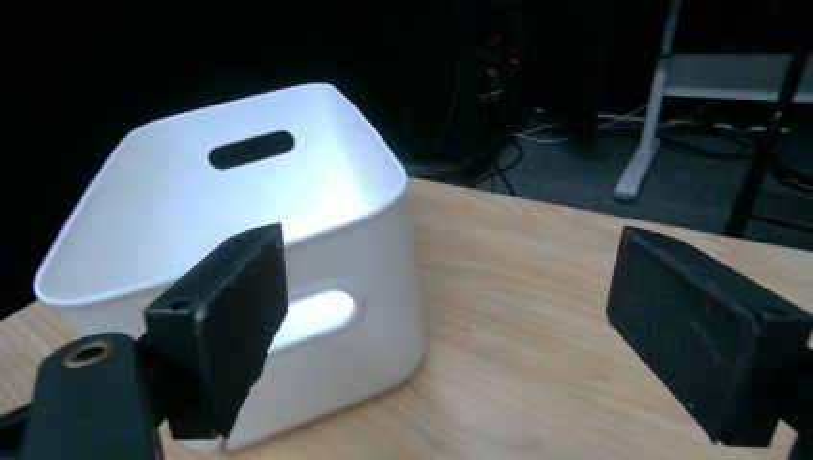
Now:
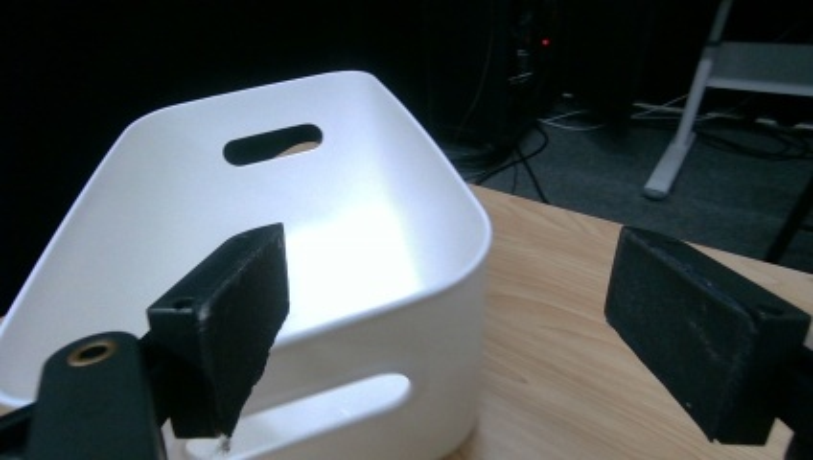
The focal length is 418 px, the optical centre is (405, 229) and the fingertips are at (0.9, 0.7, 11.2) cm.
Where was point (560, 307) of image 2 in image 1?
[503, 273]
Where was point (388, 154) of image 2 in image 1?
[349, 151]
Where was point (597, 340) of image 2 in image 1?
[533, 295]
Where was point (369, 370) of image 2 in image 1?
[316, 287]
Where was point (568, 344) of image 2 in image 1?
[508, 300]
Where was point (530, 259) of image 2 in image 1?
[479, 237]
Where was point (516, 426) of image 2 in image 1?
[459, 363]
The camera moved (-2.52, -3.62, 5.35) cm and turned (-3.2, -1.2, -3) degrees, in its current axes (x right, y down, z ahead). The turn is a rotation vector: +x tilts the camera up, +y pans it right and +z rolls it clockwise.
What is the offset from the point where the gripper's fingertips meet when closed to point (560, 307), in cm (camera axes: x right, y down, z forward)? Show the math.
Match in image 1: (503, 273)
Lens distortion: small
Corrected for the turn = (503, 273) rotated by (3.2, 1.2, 3) degrees = (510, 255)
Parallax in y = 255 - 307 = -52 px
Pixels from centre = 255 - 229 = 26 px
Depth = (focal length * move down - pixels from centre * move ahead) / parallax = (418 * (-3.62) - 26 * 5.35) / (-52) = (-1513.16 - 139.1) / (-52) = -1652.26 / (-52) = 31.8 cm
Right of the camera = (x - centre x) * depth / focal length = (560 - 405) * 31.8 / 418 = 11.8 cm
Down from the camera = (y - centre y) * depth / focal length = (307 - 229) * 31.8 / 418 = 5.9 cm
Offset = (right, down, depth) - fingertips = (11.8, 5.9, 31.8) - (0.9, 0.7, 11.2) = (10.9, 5.2, 20.6) cm
Would the fingertips close on that exact spot? no
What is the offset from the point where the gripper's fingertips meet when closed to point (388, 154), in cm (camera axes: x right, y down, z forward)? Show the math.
Match in image 1: (349, 151)
Lens distortion: small
Corrected for the turn = (349, 151) rotated by (3.2, 1.2, 3) degrees = (362, 124)
Parallax in y = 124 - 154 = -30 px
Pixels from centre = 124 - 229 = -105 px
Depth = (focal length * move down - pixels from centre * move ahead) / parallax = (418 * (-3.62) - (-105) * 5.35) / (-30) = (-1513.16 - (-561.75)) / (-30) = -951.41 / (-30) = 31.7 cm
Right of the camera = (x - centre x) * depth / focal length = (388 - 405) * 31.7 / 418 = -1.3 cm
Down from the camera = (y - centre y) * depth / focal length = (154 - 229) * 31.7 / 418 = -5.7 cm
Offset = (right, down, depth) - fingertips = (-1.3, -5.7, 31.7) - (0.9, 0.7, 11.2) = (-2.2, -6.4, 20.5) cm
Would the fingertips close on that exact spot? no
